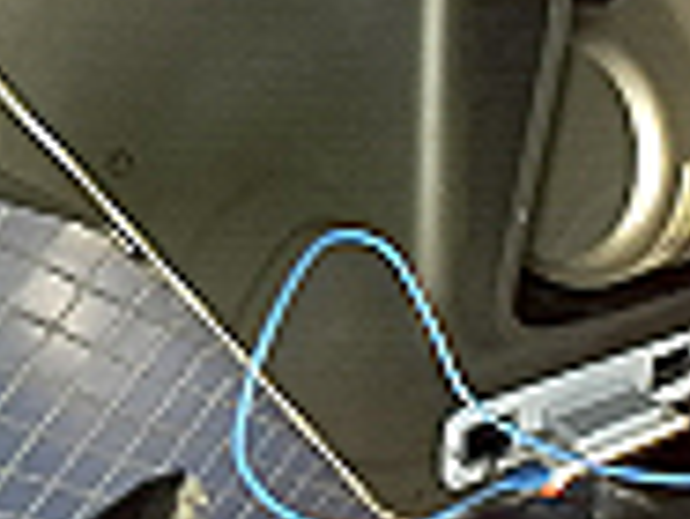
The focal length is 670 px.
Of the pair the point at (419, 196) and the point at (322, 55), the one farther out is the point at (419, 196).
The point at (419, 196) and the point at (604, 70) are 0.09 metres apart.
From the lens, the point at (641, 3) is about 0.27 metres away.
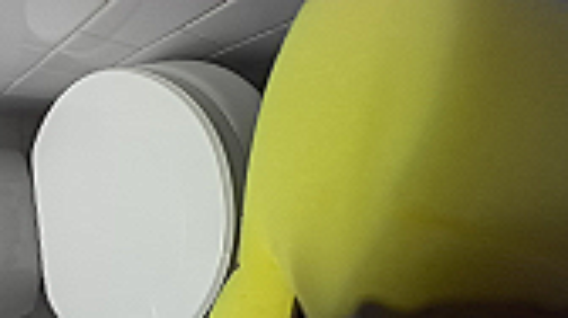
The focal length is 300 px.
Of the pair the point at (49, 133) and the point at (35, 235), the one farther out is the point at (35, 235).
The point at (59, 221) and the point at (65, 143) are 0.13 metres apart.
From the lens, the point at (59, 221) is about 0.46 metres away.
